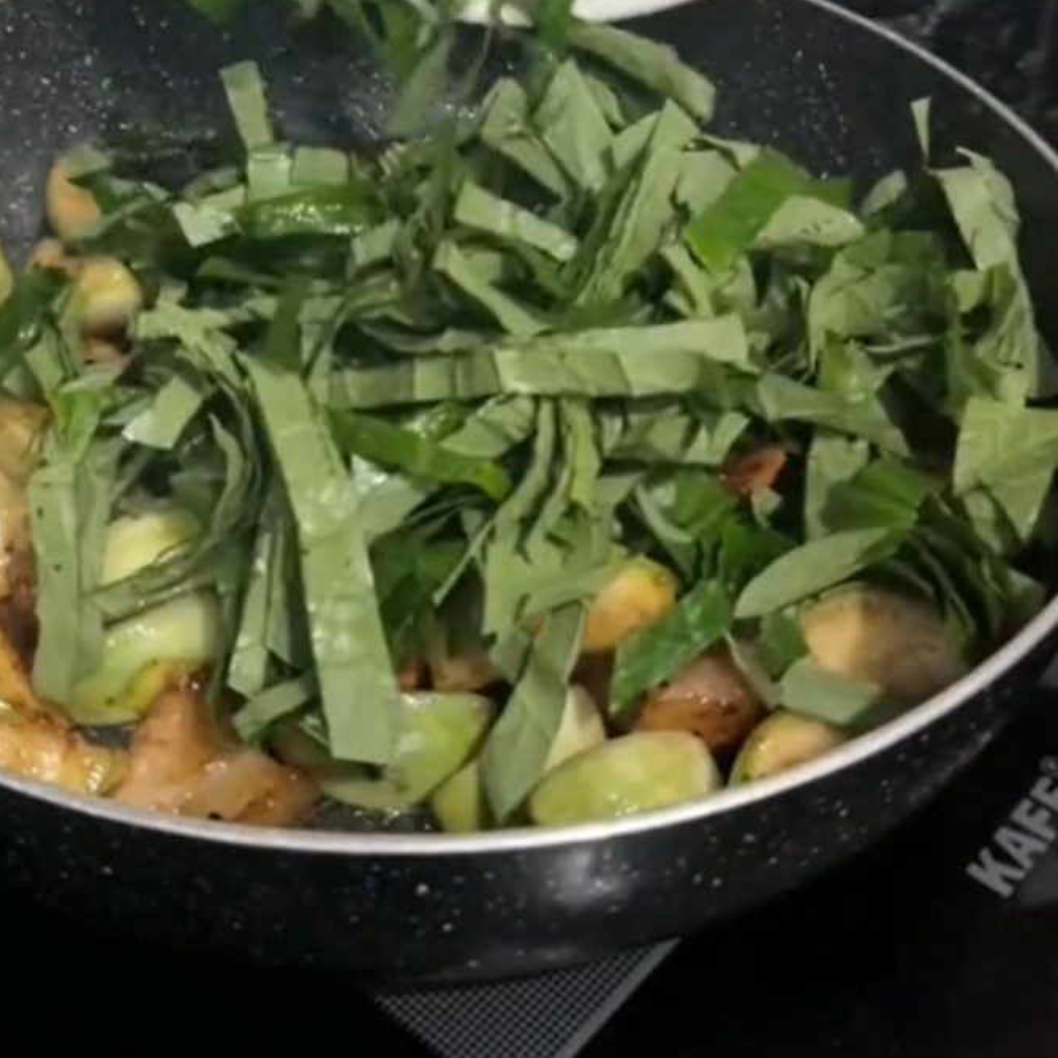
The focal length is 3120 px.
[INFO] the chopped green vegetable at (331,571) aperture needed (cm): 1.3
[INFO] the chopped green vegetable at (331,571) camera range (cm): 60.1
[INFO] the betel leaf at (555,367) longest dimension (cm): 8.5
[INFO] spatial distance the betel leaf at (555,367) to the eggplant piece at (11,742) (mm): 131
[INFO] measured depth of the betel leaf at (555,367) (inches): 24.6
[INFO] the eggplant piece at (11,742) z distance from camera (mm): 604
